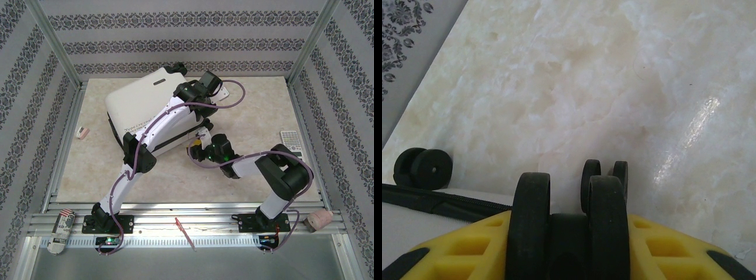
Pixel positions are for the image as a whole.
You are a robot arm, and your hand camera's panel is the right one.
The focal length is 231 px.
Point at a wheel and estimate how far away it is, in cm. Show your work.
Position in the image: (531, 222)
Edge pixels: (509, 225), (548, 227)
Span in pixels = sqrt((548 - 509)^2 + (227 - 225)^2) = 39 px
True span ≈ 1.2 cm
Distance from the camera = focal length * true span / span in pixels = 231 * 1.2 / 39 = 7.1 cm
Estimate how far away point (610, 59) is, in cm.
28.4
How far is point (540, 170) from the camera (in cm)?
29.7
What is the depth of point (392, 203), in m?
0.187
